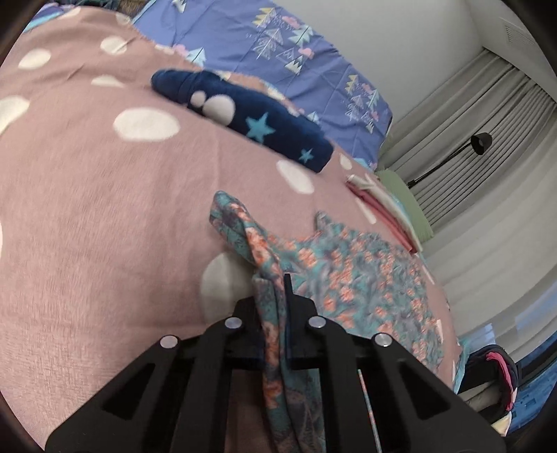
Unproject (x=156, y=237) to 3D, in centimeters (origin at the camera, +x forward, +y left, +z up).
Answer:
(11.3, 7.2, -0.6)

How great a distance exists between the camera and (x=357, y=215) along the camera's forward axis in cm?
35.0

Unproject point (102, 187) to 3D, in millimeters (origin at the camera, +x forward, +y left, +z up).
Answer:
(102, 113, 25)

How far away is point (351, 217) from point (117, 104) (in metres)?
0.354

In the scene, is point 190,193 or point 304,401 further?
point 190,193

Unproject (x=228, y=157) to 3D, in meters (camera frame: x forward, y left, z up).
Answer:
(0.207, 0.049, 0.071)

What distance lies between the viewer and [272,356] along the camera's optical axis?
0.078 m

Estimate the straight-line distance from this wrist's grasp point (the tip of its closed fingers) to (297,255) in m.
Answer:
0.055

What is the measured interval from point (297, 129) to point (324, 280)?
279mm

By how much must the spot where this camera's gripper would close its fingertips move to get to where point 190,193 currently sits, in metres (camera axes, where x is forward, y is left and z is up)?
(0.018, 0.064, 0.059)

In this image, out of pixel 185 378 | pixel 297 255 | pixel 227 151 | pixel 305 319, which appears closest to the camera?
pixel 185 378

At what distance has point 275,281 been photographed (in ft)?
0.325

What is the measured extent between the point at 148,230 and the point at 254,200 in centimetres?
10.1

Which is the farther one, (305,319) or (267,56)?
(267,56)

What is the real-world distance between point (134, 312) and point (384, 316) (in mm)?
255

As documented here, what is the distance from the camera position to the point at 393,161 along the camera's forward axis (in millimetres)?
1453

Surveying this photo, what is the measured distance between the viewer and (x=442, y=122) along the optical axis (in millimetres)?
1117

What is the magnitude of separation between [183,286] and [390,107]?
1830mm

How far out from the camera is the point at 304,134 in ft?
1.177

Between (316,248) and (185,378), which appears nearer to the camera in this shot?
(185,378)

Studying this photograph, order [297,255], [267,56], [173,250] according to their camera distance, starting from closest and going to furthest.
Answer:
1. [173,250]
2. [297,255]
3. [267,56]

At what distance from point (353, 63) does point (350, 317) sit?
1439 millimetres

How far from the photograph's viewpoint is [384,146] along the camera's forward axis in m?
1.433

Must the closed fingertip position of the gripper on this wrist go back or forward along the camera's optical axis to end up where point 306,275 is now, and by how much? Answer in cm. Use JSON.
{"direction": "forward", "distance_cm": 4.4}

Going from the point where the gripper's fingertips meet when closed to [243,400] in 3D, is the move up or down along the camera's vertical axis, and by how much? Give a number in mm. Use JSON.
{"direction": "down", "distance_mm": 58}

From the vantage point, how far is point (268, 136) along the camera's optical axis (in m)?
0.352

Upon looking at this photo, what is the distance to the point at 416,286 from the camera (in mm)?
349
